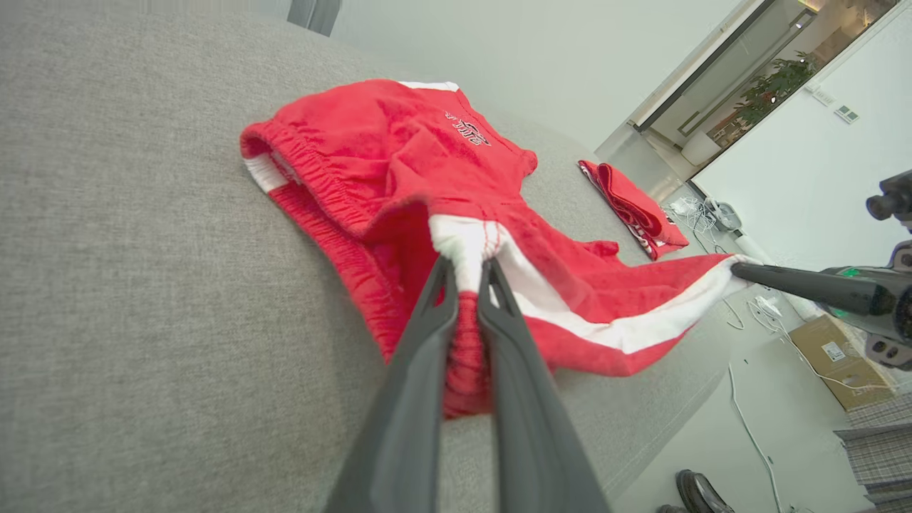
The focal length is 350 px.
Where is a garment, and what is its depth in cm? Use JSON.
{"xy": [385, 164], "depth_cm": 21.6}
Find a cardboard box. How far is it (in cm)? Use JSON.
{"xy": [837, 362], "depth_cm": 188.7}
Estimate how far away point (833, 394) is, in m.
1.872
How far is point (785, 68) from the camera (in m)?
3.421
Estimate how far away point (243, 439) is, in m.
0.123
